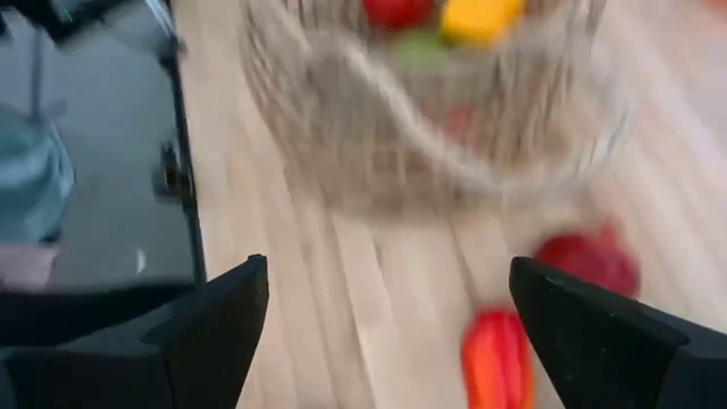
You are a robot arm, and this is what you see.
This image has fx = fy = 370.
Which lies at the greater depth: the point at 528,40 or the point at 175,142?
It's the point at 175,142.
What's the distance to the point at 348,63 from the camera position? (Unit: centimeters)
I'd say 21.2cm.
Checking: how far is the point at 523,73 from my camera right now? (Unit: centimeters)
Estimated at 22.0cm.
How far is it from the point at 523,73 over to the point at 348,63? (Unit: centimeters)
That's roughly 10.6cm.
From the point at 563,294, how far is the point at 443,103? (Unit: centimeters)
~17.6cm
